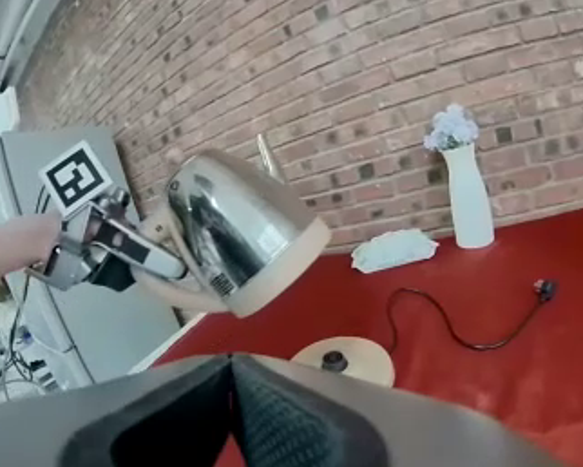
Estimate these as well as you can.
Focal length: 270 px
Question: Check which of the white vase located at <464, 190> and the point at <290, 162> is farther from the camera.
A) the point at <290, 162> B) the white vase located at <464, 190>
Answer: A

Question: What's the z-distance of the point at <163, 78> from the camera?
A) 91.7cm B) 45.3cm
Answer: A

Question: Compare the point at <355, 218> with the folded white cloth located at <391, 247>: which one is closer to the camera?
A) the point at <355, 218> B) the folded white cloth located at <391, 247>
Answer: B

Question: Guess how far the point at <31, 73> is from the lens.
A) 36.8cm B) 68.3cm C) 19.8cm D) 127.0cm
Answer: D

